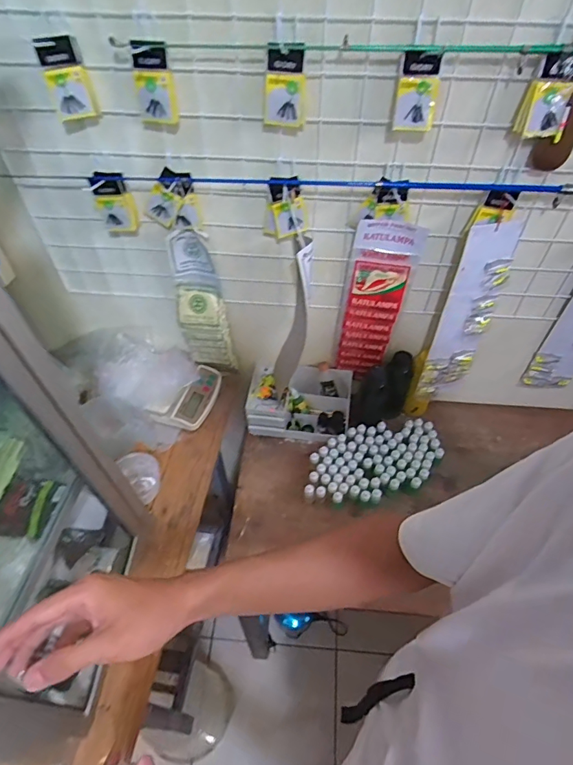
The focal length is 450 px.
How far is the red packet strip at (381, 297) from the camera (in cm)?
89.0
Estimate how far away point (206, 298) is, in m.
0.896
